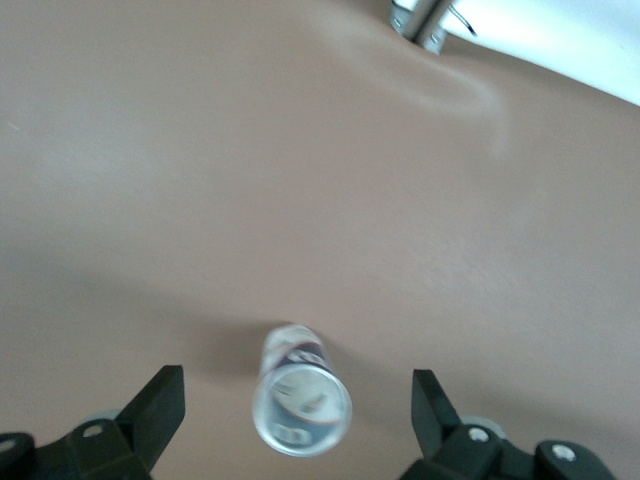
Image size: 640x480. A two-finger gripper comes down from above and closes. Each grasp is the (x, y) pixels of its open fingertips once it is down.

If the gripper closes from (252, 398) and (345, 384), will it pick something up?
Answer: Yes

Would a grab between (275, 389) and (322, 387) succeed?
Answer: No

